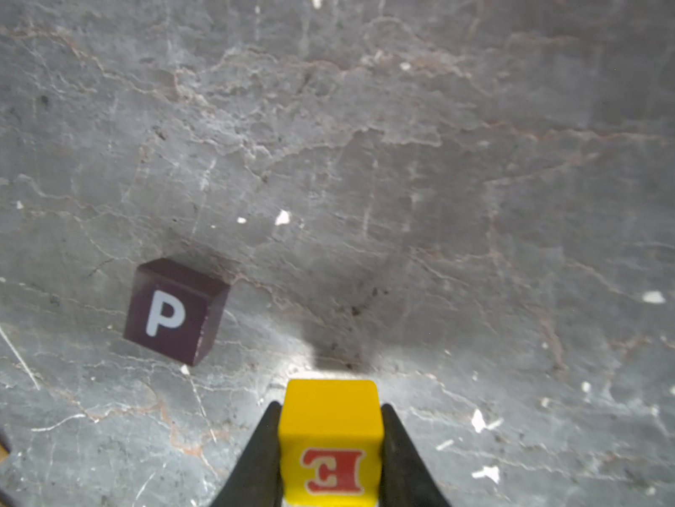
Query: What distance is there between the spot at <593, 437> and the spot at <239, 190>? Give it in meters. Number only.
Result: 0.168
Query: How far apart, point to point, are the spot at <517, 374> and the spot at <468, 246>? Give it in meters. Number only.
Result: 0.053
Query: Would you say the spot at <239, 190> lies more than 0.2 meters from where the camera is? Yes or no?
Result: No
